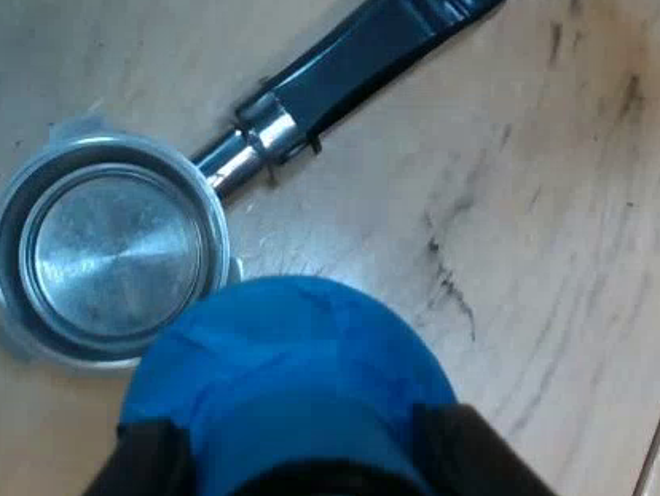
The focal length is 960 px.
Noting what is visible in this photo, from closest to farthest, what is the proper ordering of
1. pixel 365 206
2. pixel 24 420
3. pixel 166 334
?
pixel 166 334 → pixel 24 420 → pixel 365 206

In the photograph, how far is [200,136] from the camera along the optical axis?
27.8cm

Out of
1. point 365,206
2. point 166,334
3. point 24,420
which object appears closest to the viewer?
point 166,334

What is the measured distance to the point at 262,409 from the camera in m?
0.108

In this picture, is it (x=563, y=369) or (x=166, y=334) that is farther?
(x=563, y=369)

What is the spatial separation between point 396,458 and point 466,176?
0.202 m

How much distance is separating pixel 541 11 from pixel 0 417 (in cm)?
19.7

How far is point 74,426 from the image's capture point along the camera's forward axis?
26.3 centimetres

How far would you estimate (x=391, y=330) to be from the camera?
14.0 centimetres

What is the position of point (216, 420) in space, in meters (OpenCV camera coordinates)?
(-0.014, 0.021, 0.114)

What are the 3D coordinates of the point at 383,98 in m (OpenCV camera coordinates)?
(0.016, -0.044, 0.288)

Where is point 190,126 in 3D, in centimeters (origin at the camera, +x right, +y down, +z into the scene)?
(-4.0, -3.5, 27.8)

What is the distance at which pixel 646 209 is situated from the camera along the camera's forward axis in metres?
0.296

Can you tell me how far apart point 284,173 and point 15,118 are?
7.8 cm

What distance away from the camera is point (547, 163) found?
293mm

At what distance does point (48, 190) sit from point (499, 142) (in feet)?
0.434

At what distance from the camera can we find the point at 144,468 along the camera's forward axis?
0.322 feet

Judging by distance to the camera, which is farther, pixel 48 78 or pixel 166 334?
pixel 48 78

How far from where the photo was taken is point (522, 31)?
0.297 meters

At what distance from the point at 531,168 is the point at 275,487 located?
22.1 centimetres

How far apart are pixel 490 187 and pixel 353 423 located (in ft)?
0.648

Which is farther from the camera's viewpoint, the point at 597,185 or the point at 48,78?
the point at 597,185

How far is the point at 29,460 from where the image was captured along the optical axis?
0.260m
